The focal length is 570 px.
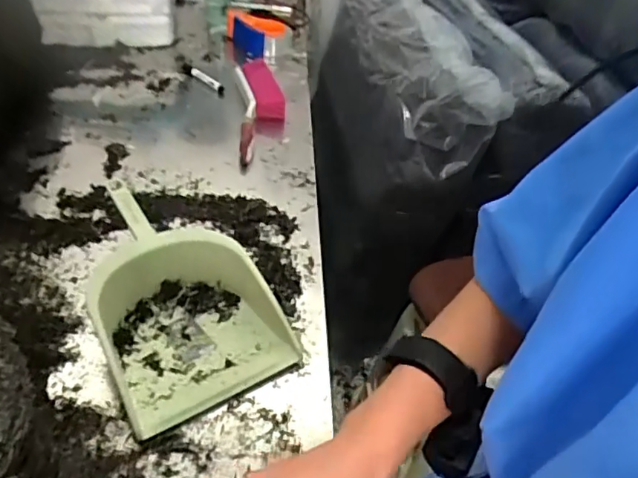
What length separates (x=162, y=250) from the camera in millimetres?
765

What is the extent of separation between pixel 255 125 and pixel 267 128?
0.091 ft

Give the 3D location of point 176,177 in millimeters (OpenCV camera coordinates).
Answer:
(-249, -108, 995)

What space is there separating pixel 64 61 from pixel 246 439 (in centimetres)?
100.5

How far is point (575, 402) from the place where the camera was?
0.269 m

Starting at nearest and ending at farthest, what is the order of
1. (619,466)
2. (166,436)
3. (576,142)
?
(619,466), (576,142), (166,436)

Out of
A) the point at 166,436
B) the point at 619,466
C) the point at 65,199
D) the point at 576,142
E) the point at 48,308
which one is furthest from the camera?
the point at 65,199

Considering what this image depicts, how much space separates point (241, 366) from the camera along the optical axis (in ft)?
2.376

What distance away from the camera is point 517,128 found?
43.71 inches

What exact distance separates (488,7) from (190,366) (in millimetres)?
1084

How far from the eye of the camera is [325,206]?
1.181 metres

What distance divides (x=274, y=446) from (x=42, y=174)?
63.2 centimetres

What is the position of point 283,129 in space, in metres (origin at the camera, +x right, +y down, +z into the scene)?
(-0.071, -0.220, 1.140)

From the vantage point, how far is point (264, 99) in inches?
44.90

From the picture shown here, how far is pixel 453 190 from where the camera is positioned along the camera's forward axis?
118.4 centimetres

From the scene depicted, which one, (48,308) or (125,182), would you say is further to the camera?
(125,182)

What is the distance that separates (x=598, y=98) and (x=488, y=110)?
22.8 centimetres

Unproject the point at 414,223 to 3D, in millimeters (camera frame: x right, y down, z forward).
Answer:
(203, -32, 1205)

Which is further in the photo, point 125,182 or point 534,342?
point 125,182

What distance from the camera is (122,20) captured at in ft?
4.120

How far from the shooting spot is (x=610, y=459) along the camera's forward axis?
221 millimetres
